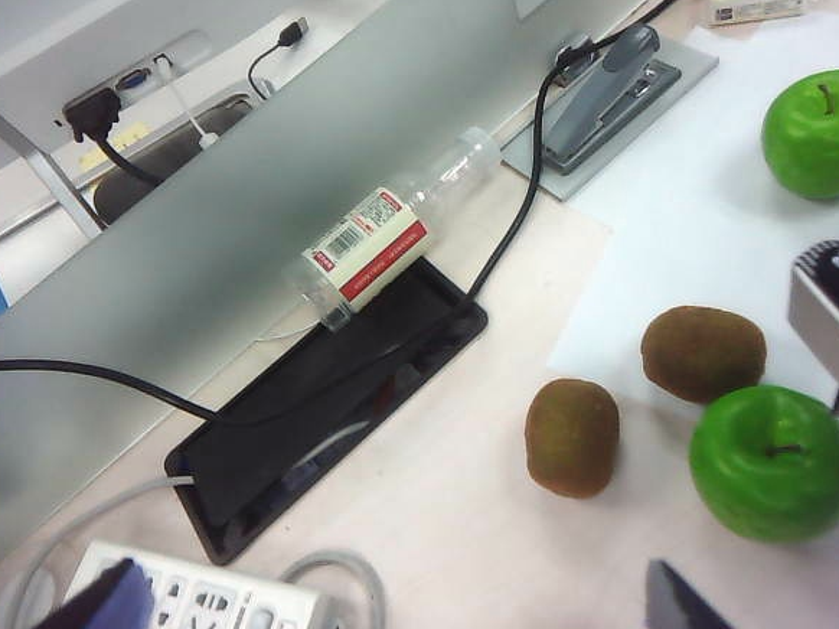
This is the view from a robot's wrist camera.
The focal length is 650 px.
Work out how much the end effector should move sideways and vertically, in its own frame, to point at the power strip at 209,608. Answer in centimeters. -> Left by 14.4 cm and down by 28.0 cm.
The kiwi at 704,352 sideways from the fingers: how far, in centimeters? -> Right by 15.3 cm.
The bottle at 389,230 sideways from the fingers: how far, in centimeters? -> Left by 4.4 cm.
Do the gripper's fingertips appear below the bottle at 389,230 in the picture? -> Yes.
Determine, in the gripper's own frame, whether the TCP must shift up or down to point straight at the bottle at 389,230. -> Down.
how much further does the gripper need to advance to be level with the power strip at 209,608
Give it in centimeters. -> ~20.0 cm.
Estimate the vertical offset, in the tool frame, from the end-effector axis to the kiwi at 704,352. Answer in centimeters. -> Down by 13.0 cm.
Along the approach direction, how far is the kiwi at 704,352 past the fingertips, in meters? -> ~0.260 m.
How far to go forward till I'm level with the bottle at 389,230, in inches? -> ~15.8 in.
